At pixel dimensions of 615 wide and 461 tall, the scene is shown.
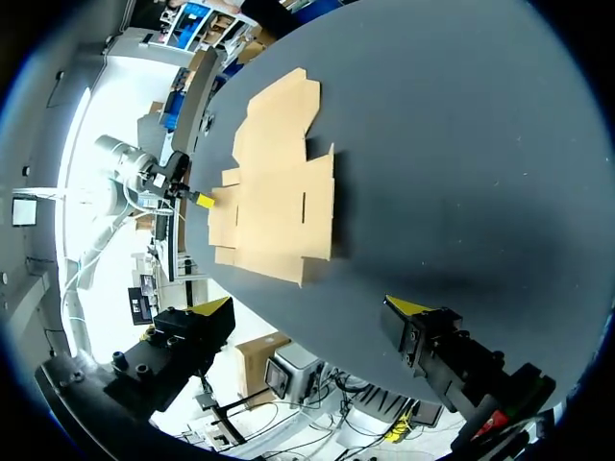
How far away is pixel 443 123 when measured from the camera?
157 mm

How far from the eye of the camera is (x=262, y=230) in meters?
0.326

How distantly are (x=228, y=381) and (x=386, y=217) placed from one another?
3436 millimetres

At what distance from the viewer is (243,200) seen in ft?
1.243

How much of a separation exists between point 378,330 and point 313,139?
0.885 ft

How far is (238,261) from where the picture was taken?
379mm

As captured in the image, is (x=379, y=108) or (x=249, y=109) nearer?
(x=379, y=108)

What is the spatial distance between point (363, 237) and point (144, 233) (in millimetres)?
3294

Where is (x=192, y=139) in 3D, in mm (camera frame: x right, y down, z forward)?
(-1153, -899, 1604)

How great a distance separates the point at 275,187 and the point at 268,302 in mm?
194

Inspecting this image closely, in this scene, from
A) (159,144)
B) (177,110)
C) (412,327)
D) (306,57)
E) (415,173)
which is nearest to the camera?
(412,327)

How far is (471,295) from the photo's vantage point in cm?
13.9

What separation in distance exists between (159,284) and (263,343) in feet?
6.925

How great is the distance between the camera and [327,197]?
237 mm

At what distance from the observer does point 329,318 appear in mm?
249

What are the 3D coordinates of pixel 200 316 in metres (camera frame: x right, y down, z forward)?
(-0.049, 0.038, 0.076)

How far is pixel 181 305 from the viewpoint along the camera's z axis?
9.573 feet

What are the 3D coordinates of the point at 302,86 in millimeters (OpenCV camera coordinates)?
(-14, -260, 298)

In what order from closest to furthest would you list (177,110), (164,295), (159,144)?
(177,110) → (159,144) → (164,295)

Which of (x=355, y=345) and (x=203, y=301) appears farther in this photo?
(x=203, y=301)

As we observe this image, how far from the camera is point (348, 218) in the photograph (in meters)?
0.237

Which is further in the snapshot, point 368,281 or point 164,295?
point 164,295

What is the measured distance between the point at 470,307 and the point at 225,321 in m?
0.205
